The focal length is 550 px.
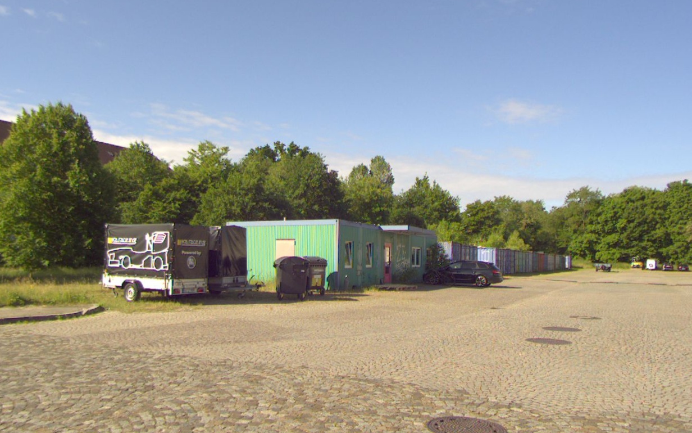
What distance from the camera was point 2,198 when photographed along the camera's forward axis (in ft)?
120

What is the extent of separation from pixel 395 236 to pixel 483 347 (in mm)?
21715

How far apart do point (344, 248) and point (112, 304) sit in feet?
42.0

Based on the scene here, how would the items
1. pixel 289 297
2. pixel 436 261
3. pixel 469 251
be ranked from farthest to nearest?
pixel 469 251 → pixel 436 261 → pixel 289 297

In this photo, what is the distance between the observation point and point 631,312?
16.2 m

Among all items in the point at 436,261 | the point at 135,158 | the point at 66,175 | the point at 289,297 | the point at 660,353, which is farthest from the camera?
the point at 135,158

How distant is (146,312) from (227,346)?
5.21 m

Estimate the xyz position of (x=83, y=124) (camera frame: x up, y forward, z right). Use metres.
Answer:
(6.81, 41.39, -20.13)

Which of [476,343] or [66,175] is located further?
[66,175]

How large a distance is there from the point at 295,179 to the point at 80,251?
94.9 ft

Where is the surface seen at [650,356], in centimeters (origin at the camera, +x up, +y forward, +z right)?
(-215, 912, 482)

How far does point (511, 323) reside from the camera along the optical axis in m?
13.0

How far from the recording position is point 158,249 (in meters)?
16.0

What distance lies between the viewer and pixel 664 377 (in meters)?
7.40

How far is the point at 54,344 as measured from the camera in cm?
874

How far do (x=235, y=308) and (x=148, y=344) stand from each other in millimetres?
5611

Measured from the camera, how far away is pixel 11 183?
36.9 m

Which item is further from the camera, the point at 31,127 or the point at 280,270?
the point at 31,127

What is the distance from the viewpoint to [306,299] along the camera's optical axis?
58.3ft

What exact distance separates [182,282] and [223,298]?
4.80 feet

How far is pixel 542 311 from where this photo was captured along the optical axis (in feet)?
51.8

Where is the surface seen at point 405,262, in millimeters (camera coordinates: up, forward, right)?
(-2588, 32654, 3392)
